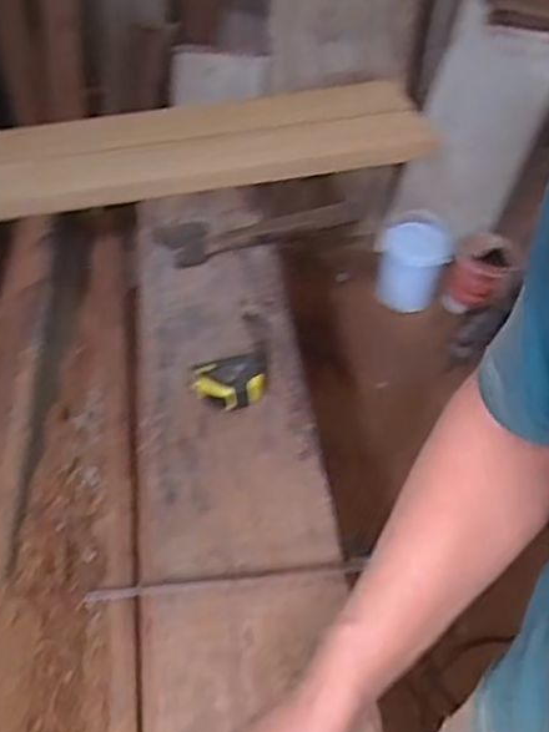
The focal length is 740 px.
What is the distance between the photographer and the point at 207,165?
1240mm

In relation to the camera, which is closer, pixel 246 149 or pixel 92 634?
pixel 92 634

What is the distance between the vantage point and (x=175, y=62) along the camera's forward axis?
1.93m

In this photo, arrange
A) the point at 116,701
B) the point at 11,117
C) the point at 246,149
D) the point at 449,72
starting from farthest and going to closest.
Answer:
the point at 11,117
the point at 449,72
the point at 246,149
the point at 116,701

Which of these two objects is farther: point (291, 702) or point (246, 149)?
point (246, 149)

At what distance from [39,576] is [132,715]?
20.6 cm

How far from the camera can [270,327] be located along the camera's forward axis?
1027mm

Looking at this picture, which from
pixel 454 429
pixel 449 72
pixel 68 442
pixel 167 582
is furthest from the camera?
pixel 449 72

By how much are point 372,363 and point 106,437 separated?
1.22m

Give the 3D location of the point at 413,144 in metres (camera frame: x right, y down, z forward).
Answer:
(0.259, -0.415, 1.376)

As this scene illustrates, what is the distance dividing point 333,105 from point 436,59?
1.05 metres

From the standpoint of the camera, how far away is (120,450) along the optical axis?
1142mm

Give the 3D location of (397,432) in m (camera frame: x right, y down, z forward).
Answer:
(0.294, 0.157, 1.815)

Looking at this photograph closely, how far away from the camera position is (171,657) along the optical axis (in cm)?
72.6

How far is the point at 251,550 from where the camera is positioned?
2.615 feet

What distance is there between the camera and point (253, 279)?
43.40 inches

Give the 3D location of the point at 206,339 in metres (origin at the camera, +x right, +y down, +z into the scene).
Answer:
(-0.094, -0.037, 1.026)

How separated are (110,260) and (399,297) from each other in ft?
3.56

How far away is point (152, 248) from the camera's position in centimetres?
109.5

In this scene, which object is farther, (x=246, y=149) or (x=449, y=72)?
(x=449, y=72)

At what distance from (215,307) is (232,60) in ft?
3.78

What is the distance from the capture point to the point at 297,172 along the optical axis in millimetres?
1264

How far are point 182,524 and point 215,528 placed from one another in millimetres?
39
